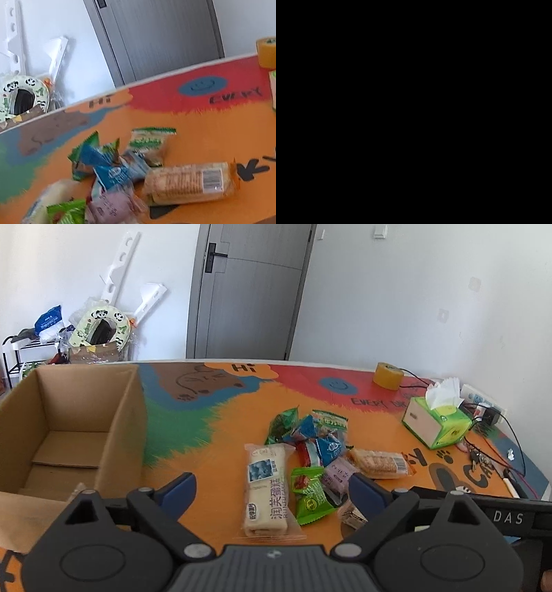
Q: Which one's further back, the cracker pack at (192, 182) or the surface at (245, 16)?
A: The surface at (245, 16) is the more distant one.
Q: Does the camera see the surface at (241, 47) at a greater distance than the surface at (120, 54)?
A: No
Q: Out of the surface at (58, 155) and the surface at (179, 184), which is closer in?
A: Going with the surface at (179, 184).
